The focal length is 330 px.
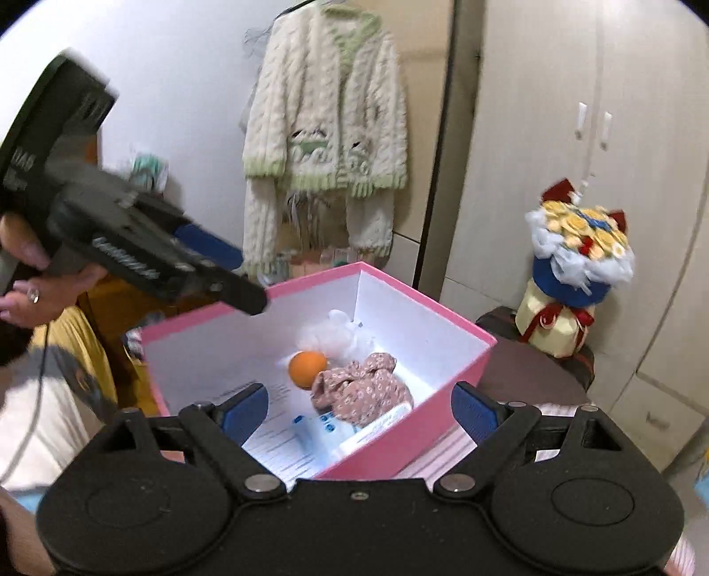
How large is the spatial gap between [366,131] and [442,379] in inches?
36.15

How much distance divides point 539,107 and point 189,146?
1334mm

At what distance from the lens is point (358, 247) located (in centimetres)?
128.9

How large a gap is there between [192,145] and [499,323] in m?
1.380

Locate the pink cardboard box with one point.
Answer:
(443, 399)

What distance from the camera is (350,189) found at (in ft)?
3.432

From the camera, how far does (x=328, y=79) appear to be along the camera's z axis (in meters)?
0.804

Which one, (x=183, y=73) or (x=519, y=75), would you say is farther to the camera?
(x=183, y=73)

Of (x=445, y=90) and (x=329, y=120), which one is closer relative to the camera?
(x=445, y=90)

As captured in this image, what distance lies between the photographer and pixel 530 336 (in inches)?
28.15

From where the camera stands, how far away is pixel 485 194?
88.1cm

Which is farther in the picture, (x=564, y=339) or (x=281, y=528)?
(x=564, y=339)

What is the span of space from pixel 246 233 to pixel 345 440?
89.6 cm

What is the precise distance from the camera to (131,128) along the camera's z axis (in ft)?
3.133

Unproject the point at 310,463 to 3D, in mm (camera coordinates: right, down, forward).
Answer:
(-44, 138, 279)

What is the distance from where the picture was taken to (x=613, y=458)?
0.054 meters

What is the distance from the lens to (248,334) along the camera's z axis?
13.83 inches

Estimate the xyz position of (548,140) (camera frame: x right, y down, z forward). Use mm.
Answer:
(510, -463, 691)
